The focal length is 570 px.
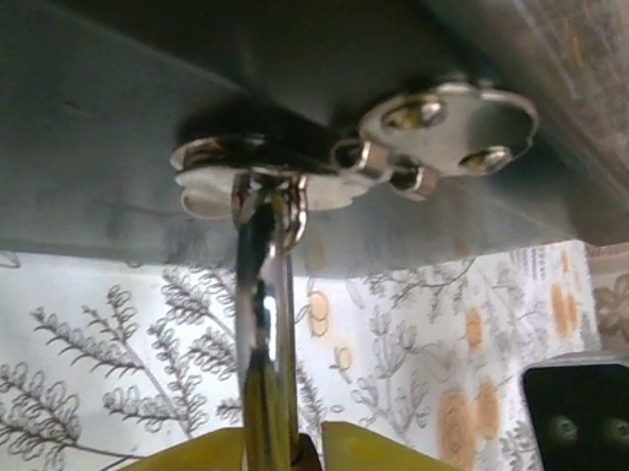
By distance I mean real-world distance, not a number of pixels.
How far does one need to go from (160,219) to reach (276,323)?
3.3 cm

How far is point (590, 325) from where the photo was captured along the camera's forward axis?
49.7 centimetres

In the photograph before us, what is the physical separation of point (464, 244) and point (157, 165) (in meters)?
0.094

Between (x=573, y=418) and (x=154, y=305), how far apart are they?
5.30 inches

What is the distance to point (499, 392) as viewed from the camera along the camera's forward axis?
288 millimetres

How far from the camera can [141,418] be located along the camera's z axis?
113 mm

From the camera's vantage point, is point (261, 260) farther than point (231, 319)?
No

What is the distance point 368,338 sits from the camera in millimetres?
193

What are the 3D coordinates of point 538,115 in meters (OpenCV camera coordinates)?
(0.025, -0.013, 0.065)

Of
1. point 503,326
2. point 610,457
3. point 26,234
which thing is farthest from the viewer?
point 503,326

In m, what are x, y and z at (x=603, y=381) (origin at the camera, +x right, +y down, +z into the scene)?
(0.085, 0.043, 0.171)

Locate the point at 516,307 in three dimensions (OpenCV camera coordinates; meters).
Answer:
(0.117, 0.042, 0.335)

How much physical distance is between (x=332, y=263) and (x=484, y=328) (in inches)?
6.38

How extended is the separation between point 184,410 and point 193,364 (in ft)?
0.034

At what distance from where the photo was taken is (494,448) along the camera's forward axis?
0.271 m

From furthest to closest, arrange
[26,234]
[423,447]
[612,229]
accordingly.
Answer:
[423,447] → [612,229] → [26,234]

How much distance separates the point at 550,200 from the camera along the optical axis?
0.104 m

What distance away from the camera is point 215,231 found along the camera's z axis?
103 millimetres

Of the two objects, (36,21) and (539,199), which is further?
(539,199)

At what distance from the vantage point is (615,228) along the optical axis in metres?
0.129

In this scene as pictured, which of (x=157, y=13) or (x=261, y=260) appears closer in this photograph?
(x=157, y=13)

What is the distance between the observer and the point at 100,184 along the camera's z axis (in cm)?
7.3

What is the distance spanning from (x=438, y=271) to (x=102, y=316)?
17.0cm
